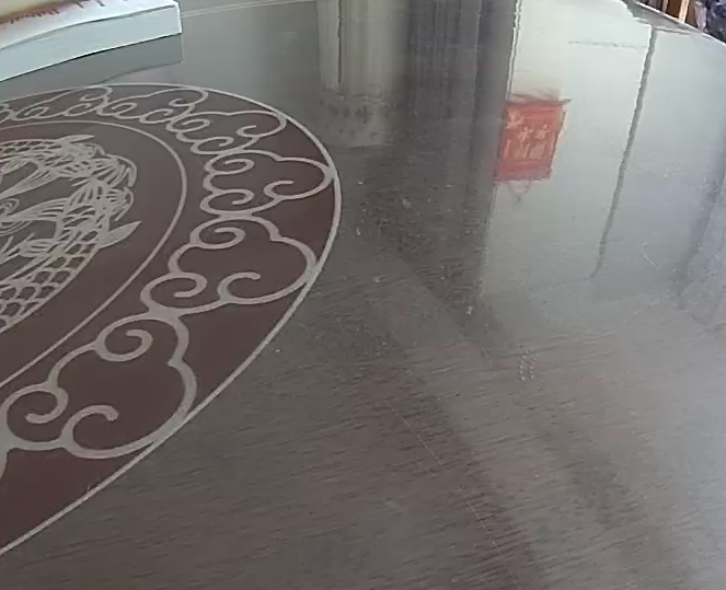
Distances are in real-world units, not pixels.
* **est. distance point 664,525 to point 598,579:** 23 millimeters.
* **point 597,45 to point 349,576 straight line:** 443 millimeters.
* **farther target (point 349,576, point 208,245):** Point 208,245.
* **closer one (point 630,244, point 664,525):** Point 664,525.
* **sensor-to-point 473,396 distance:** 159 millimeters.
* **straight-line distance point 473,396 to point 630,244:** 102 millimeters.
